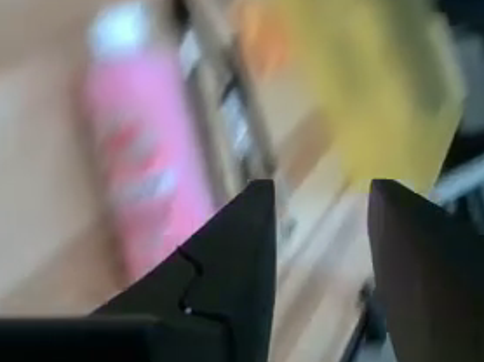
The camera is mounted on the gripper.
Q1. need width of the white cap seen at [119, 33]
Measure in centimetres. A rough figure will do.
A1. ~3 centimeters

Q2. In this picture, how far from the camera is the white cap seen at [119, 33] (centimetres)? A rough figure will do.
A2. ~29 centimeters

